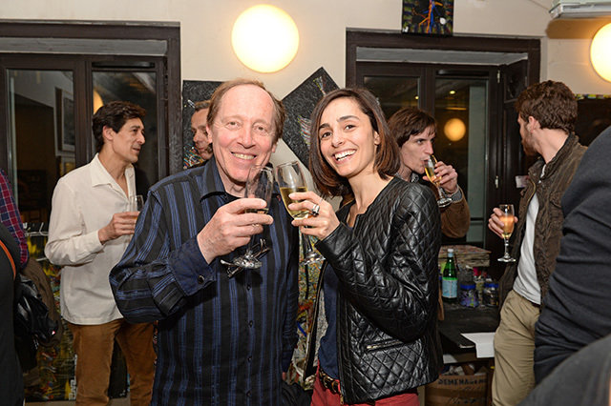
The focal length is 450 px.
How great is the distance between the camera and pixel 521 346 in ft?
7.72

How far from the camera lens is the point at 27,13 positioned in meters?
2.82

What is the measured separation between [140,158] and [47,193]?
0.77 metres

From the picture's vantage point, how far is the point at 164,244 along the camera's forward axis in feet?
4.35

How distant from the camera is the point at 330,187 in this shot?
1822 mm

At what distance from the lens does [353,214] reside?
5.34 ft

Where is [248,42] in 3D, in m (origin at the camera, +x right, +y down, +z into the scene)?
(-0.37, -1.04, 2.90)

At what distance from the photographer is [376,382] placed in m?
1.32

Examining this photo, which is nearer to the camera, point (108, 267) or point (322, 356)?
point (322, 356)

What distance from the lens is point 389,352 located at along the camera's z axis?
135 centimetres

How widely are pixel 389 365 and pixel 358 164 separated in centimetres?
66

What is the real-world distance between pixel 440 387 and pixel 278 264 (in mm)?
1830

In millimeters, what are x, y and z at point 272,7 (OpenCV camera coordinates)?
(-215, -1282, 2924)

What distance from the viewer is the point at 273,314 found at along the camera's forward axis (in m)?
1.43

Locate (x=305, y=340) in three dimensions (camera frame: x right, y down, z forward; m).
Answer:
(0.00, 0.88, 2.87)

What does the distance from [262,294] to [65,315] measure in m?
1.76

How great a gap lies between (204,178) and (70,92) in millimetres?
2567

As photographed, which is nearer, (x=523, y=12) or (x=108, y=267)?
(x=108, y=267)

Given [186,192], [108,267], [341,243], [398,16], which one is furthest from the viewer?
[398,16]

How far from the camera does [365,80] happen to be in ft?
11.9

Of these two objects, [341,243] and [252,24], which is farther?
[252,24]

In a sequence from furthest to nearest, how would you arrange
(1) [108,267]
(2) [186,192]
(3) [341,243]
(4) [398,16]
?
(4) [398,16], (1) [108,267], (2) [186,192], (3) [341,243]

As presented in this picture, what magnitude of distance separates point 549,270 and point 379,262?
134 centimetres
